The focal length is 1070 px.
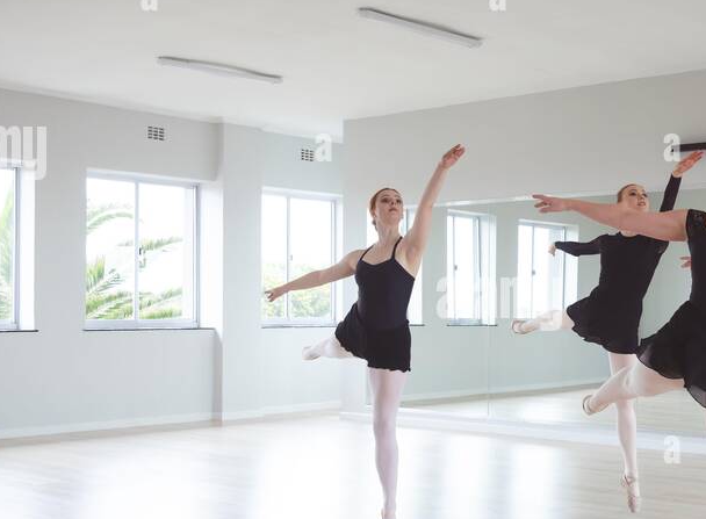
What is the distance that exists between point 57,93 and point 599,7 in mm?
5602

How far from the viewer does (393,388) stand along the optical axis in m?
4.85

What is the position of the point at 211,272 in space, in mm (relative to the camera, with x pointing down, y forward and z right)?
(151, 11740, -1473)

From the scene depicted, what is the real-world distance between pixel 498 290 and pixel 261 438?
264 centimetres

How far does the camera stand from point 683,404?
945 centimetres

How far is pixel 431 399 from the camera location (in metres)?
10.9

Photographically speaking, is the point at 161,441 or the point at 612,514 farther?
the point at 161,441

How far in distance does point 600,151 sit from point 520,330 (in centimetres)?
444

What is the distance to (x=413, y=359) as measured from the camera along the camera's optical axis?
11.2 meters

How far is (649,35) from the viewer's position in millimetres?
7726

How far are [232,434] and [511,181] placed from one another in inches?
141

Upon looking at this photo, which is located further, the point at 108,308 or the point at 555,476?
the point at 108,308

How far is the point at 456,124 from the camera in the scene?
1067cm

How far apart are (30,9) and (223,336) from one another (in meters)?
4.68

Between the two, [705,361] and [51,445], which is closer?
[705,361]

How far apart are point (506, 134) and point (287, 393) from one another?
4.02 m

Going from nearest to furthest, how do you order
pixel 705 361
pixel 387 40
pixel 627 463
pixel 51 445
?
1. pixel 705 361
2. pixel 627 463
3. pixel 387 40
4. pixel 51 445

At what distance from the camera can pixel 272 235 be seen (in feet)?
41.4

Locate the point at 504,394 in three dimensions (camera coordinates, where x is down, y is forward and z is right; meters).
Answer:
(1.31, 10.27, 1.47)

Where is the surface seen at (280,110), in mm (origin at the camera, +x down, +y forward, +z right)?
(-1498, 11298, -710)

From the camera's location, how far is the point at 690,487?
693 cm

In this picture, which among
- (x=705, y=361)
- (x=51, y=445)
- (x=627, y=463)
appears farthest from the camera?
(x=51, y=445)

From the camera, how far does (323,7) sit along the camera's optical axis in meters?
7.38
